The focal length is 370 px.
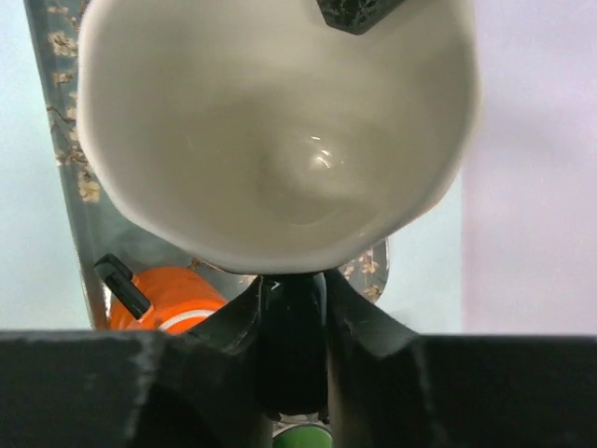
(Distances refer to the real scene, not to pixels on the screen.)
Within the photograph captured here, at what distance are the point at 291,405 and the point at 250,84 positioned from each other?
9.7 cm

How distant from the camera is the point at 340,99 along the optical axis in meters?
0.12

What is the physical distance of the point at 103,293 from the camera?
0.28 meters

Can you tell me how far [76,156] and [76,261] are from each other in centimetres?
7.9

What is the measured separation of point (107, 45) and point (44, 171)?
22.8cm

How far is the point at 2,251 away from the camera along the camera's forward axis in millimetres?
249

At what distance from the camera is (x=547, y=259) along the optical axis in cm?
44.2

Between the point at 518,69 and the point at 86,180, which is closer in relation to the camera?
the point at 86,180

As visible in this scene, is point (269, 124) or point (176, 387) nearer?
point (176, 387)

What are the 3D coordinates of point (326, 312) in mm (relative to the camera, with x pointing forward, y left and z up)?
(97, -6, -23)

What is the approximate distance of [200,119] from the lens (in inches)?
4.39

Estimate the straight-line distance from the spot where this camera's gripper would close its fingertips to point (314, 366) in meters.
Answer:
0.06

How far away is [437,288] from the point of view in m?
0.52

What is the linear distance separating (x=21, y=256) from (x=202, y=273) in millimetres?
132

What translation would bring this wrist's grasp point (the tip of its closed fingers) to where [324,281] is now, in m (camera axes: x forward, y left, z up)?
(-0.036, -0.008, 0.000)

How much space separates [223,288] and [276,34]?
0.27m

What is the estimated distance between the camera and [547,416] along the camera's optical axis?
0.03 m

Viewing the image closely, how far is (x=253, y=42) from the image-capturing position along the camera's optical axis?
0.11 meters

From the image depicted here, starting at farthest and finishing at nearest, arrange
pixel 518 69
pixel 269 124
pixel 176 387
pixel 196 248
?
pixel 518 69, pixel 269 124, pixel 196 248, pixel 176 387

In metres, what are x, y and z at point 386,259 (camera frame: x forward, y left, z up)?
(0.437, -0.101, -0.040)

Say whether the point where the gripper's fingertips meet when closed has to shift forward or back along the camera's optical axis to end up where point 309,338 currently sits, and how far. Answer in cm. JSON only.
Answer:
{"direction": "back", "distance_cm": 5.6}

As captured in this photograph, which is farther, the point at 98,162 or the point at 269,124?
the point at 269,124

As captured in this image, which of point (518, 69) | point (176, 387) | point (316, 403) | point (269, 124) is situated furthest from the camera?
point (518, 69)

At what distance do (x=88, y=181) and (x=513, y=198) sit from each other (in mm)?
474

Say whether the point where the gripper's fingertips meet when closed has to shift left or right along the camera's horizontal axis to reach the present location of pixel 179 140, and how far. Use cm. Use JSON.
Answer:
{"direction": "left", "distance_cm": 3.4}

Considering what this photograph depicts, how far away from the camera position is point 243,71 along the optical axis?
0.376 ft

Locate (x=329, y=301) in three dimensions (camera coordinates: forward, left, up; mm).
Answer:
(99, -7, -21)
